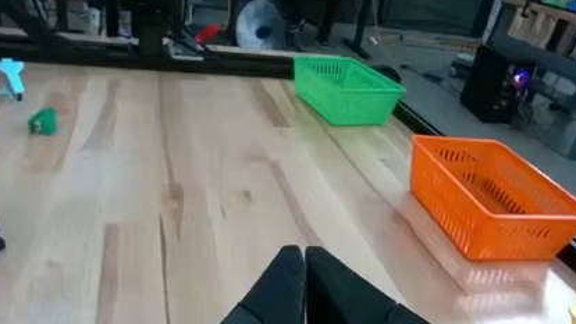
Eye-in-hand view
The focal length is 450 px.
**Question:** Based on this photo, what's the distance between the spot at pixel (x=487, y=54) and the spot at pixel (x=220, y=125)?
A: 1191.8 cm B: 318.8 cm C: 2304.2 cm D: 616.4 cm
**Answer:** B

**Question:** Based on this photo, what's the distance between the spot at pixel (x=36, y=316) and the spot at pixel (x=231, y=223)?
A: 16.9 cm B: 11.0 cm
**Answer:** A

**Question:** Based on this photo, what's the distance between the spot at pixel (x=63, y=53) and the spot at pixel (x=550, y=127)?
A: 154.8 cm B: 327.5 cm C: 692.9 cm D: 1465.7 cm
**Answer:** B

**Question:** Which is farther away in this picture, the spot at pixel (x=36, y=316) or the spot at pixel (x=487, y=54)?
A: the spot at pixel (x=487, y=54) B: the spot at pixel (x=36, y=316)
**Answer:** A

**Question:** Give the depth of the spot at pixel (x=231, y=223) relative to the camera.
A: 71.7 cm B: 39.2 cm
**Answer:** B

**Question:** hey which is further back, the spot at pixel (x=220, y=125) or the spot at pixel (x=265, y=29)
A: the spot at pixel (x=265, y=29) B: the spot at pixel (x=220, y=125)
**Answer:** A

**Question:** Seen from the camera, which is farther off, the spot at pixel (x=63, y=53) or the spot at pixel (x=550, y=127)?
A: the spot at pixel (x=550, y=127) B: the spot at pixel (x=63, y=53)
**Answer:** A

